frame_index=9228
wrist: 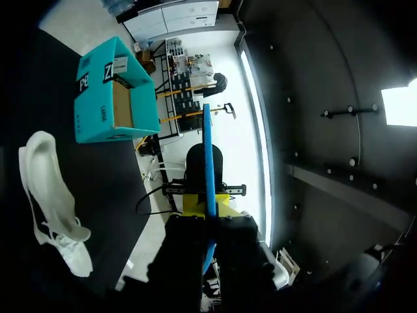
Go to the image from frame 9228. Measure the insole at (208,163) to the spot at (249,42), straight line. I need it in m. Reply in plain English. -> Going straight from the insole at (208,163) to the spot at (249,42) covers 3.99m.
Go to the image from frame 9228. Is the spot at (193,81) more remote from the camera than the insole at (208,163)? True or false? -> true
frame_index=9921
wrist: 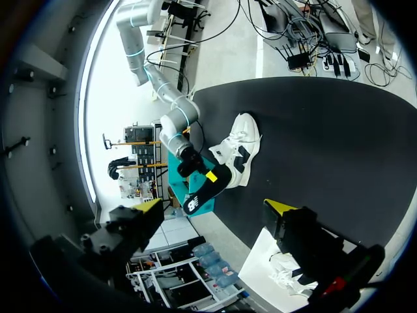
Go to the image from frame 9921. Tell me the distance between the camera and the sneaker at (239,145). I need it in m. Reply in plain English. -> Measured from the camera, the sneaker at (239,145) is 0.45m away.
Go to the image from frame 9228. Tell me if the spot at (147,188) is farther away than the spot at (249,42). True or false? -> false
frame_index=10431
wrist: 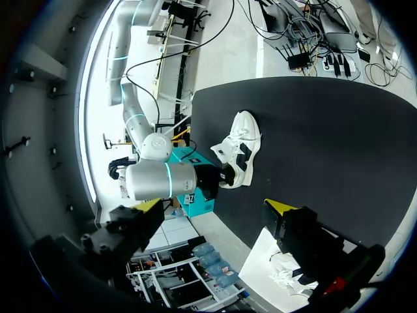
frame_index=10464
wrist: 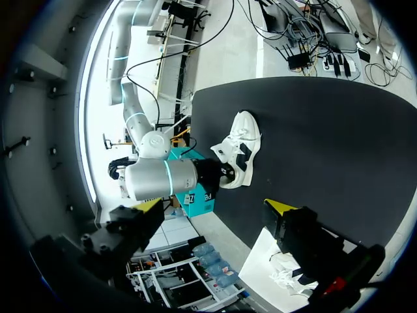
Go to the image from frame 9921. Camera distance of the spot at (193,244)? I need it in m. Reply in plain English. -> The distance between the lens and the spot at (193,244) is 2.55m.
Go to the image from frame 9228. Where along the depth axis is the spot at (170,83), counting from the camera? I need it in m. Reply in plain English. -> Measured from the camera, the spot at (170,83) is 2.45m away.
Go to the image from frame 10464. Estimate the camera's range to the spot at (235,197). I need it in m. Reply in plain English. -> The z-distance from the camera to the spot at (235,197) is 0.59m.
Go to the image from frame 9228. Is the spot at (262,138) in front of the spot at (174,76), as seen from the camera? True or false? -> false
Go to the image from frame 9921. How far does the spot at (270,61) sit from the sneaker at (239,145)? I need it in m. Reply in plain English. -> As the crow flies, the sneaker at (239,145) to the spot at (270,61) is 1.22m.
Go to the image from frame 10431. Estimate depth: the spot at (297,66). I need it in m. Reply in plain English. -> The distance between the lens and the spot at (297,66) is 0.76m.
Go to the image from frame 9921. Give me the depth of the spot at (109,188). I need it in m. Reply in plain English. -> The spot at (109,188) sits 2.90m from the camera.
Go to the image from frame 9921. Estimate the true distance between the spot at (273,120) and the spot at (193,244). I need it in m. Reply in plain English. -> Between the spot at (273,120) and the spot at (193,244), the distance is 3.08m.
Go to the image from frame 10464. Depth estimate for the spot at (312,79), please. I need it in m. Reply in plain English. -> Along the camera's viewing axis, the spot at (312,79) is 0.26m out.
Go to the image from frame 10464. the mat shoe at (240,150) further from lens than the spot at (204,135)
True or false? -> false
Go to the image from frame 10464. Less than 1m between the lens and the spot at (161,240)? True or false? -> false
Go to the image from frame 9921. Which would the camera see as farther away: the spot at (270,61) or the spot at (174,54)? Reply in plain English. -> Between the spot at (270,61) and the spot at (174,54), the greater distance from the camera belongs to the spot at (174,54).
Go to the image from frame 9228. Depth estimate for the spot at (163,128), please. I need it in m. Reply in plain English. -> From where the picture was taken, the spot at (163,128) is about 2.99m away.
